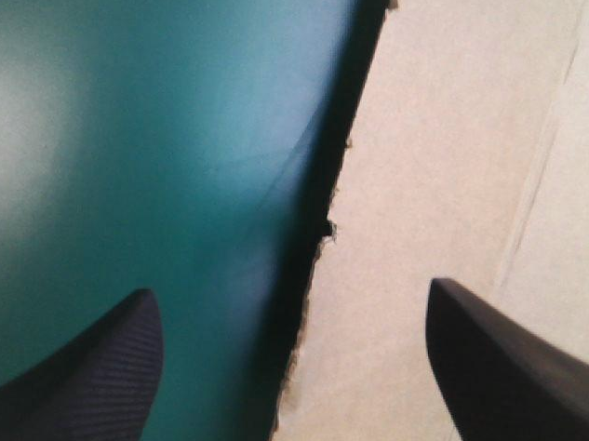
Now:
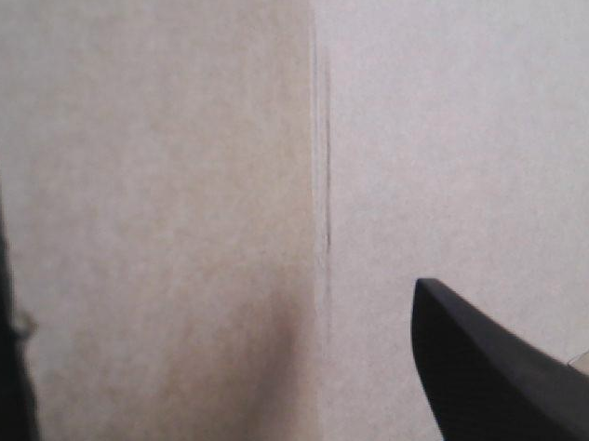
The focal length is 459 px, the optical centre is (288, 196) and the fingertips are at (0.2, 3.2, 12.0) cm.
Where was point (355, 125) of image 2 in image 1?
[561, 175]
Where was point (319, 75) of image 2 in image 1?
[547, 134]
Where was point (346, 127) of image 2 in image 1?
[555, 174]
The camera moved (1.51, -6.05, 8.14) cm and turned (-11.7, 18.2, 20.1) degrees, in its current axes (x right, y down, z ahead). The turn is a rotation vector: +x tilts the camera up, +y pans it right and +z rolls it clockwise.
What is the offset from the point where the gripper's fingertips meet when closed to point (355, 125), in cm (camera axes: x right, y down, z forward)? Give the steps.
Match in image 1: (561, 175)
Lens distortion: small
With the camera's turn undone = (561, 175) rotated by (11.7, -18.2, -20.1) degrees = (363, 25)
Parallax in y = 25 − 125 = -100 px
Pixels from centre = 25 − 196 = -171 px
Depth = (focal length × move down − pixels from centre × move ahead) ÷ parallax = (459 × (-6.05) − (-171) × 8.14) ÷ (-100) = (-2776.95 − (-1391.94)) ÷ (-100) = -1385.01 ÷ (-100) = 13.9 cm
Right of the camera = (x − centre x) × depth ÷ focal length = (355 − 288) × 13.9 ÷ 459 = 2.0 cm
Down from the camera = (y − centre y) × depth ÷ focal length = (125 − 196) × 13.9 ÷ 459 = -2.2 cm
From the fingertips = (right, down, depth) − fingertips = (2.0, -2.2, 13.9) − (0.2, 3.2, 12.0) = (1.8, -5.4, 1.9) cm
Is that point where the fingertips would close? no
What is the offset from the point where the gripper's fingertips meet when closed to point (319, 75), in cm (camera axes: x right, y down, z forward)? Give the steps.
Match in image 1: (547, 134)
Lens distortion: small
With the camera's turn undone = (547, 134) rotated by (11.7, -18.2, -20.1) degrees = (342, -11)
Parallax in y = -11 − 75 = -86 px
Pixels from centre = -11 − 196 = -207 px
Depth = (focal length × move down − pixels from centre × move ahead) ÷ parallax = (459 × (-6.05) − (-207) × 8.14) ÷ (-86) = (-2776.95 − (-1684.98)) ÷ (-86) = -1091.97 ÷ (-86) = 12.7 cm
Right of the camera = (x − centre x) × depth ÷ focal length = (319 − 288) × 12.7 ÷ 459 = 0.9 cm
Down from the camera = (y − centre y) × depth ÷ focal length = (75 − 196) × 12.7 ÷ 459 = -3.3 cm
From the fingertips = (right, down, depth) − fingertips = (0.9, -3.3, 12.7) − (0.2, 3.2, 12.0) = (0.7, -6.5, 0.7) cm
Is that point where the fingertips would close? no
